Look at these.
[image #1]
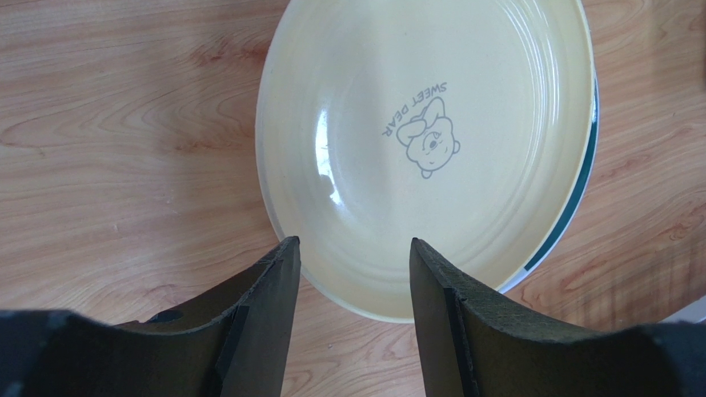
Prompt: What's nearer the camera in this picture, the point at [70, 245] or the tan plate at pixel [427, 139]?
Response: I'd say the point at [70, 245].

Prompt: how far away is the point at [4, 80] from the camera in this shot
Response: 15.0 cm or so.

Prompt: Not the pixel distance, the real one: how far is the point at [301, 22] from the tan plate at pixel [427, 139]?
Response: Estimated: 9.1 cm.

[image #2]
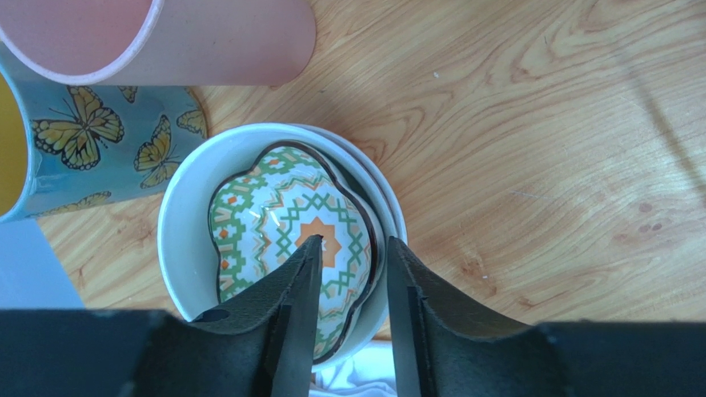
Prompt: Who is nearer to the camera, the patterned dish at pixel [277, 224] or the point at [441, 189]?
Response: The patterned dish at pixel [277, 224].

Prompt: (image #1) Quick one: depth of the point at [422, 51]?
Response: About 19.8 cm from the camera.

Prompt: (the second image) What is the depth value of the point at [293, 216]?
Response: It's about 17.9 cm away.

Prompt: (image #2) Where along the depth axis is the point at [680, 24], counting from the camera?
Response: Roughly 16.9 cm.

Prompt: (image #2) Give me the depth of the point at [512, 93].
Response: I'd estimate 19.6 cm.

